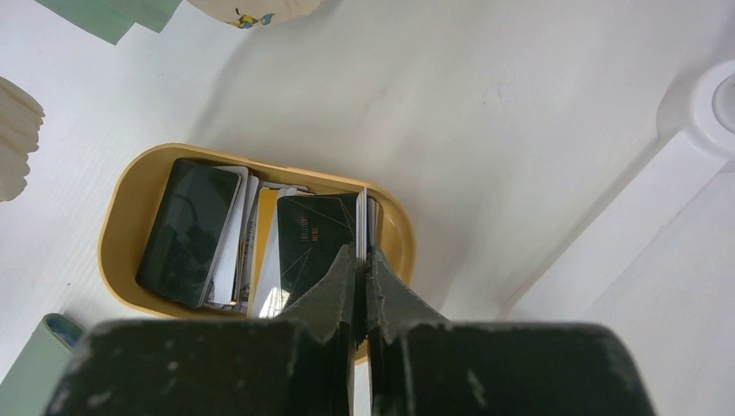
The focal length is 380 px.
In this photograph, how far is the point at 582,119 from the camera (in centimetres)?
23.6

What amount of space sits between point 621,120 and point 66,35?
42.4 cm

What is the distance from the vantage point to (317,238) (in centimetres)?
22.3

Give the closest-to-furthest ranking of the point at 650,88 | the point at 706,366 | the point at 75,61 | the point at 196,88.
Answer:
the point at 706,366
the point at 650,88
the point at 196,88
the point at 75,61

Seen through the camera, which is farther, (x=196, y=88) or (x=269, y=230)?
(x=196, y=88)

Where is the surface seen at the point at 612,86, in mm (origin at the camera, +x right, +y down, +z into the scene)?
(157, -78, 236)

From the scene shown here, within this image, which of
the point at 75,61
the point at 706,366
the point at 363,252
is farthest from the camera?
the point at 75,61

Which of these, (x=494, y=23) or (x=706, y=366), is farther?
(x=494, y=23)

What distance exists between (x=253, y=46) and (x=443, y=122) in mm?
153

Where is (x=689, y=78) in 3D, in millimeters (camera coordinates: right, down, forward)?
(190, -77, 218)

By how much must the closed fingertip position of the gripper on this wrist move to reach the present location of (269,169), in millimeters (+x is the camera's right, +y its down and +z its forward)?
(-58, -42, 84)

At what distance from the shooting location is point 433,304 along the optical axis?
0.234 metres

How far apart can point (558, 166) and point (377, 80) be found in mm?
132

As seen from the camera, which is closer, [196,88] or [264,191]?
[264,191]

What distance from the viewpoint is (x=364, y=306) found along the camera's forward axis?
0.090 metres

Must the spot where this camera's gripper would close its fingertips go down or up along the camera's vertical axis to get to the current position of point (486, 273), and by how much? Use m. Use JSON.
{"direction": "down", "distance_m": 0.023}

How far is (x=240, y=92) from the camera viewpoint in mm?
276

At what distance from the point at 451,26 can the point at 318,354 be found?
0.266 metres

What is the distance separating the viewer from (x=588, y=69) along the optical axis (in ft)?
0.786

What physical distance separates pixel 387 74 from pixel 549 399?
255 millimetres

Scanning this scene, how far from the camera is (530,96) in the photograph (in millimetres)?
243

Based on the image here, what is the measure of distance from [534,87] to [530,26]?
0.043 meters

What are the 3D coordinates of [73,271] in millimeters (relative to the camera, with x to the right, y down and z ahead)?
(-217, 46, 276)

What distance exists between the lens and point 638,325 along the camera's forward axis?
0.215 meters

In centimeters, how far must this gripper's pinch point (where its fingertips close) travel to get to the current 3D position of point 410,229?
5.8

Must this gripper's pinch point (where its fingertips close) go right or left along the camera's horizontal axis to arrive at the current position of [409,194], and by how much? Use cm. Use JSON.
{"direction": "right", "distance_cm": 3.0}

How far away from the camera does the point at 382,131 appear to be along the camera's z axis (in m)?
0.255
